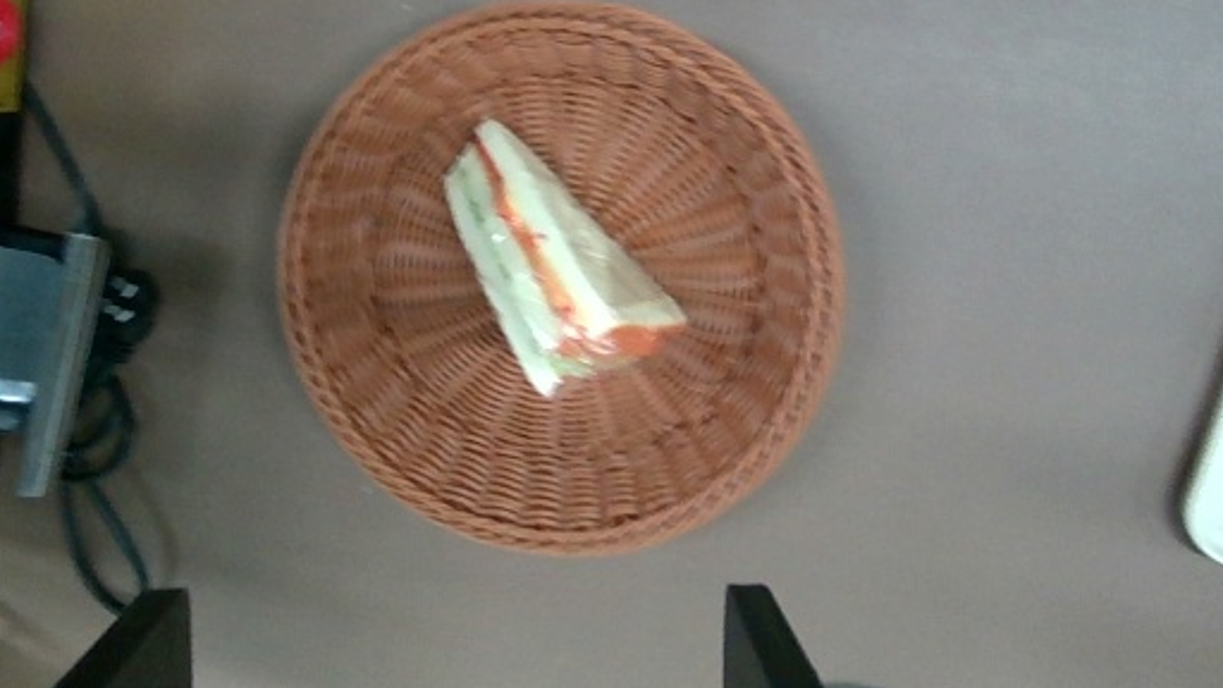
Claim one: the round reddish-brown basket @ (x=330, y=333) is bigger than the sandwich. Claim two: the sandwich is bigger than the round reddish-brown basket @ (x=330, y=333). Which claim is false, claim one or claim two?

claim two

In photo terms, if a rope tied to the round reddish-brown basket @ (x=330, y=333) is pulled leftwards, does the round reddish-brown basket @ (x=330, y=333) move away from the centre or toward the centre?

away from the centre

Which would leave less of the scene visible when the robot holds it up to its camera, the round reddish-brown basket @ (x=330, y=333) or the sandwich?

the round reddish-brown basket

